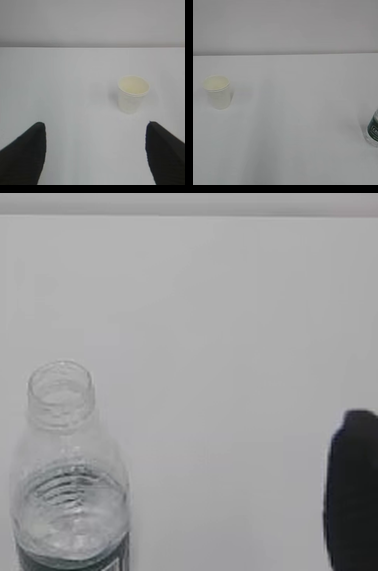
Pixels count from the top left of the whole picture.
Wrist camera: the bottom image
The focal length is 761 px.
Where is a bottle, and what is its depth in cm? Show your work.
Position in the image: (73, 526)
Endpoints: (13, 495), (128, 495)
Size in the image = 128 − 13 = 115 px
Real size ≈ 5.6 cm
Distance = focal length × real size ÷ size in the image = 761 × 5.6 ÷ 115 = 37.1 cm
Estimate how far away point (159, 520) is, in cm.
48.1
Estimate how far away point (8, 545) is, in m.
0.468
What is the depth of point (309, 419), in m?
0.547
